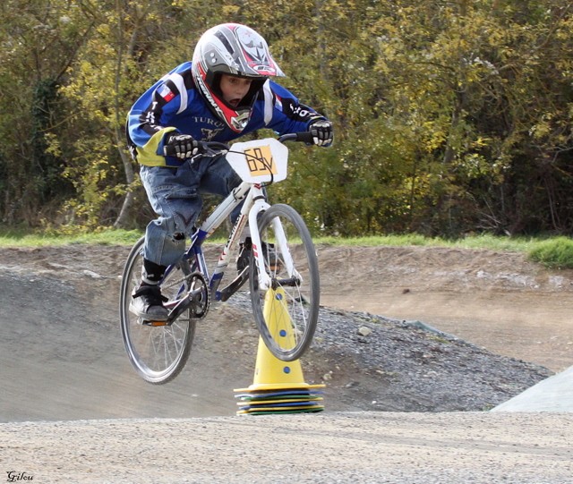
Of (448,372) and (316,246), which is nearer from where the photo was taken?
(448,372)

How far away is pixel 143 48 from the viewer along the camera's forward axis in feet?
139

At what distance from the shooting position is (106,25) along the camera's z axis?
4256 centimetres

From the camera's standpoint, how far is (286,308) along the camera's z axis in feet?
42.1

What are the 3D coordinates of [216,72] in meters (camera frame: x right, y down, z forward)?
(-0.43, -1.05, 12.57)

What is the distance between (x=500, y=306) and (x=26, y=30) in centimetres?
2737

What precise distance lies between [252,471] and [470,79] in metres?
29.2

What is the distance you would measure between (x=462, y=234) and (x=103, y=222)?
10973 millimetres

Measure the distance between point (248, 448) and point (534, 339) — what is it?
15189 mm

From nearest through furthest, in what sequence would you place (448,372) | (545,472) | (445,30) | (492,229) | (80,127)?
1. (545,472)
2. (448,372)
3. (445,30)
4. (492,229)
5. (80,127)

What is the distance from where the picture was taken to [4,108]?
54879 millimetres

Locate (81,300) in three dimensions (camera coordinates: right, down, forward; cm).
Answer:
(-207, 59, 2061)

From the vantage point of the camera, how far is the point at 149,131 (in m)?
12.9

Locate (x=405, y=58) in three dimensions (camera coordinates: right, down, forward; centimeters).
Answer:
(218, -337, 3761)

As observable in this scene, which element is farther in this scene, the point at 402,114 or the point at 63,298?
the point at 402,114

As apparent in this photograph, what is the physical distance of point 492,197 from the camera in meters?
45.9

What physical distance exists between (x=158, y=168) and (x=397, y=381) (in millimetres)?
5832

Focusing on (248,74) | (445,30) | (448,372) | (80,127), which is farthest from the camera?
(80,127)

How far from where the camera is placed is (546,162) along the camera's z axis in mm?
43964

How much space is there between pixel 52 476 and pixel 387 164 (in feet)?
100

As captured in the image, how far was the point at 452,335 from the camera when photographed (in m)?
22.9

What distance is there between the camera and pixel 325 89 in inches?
1505
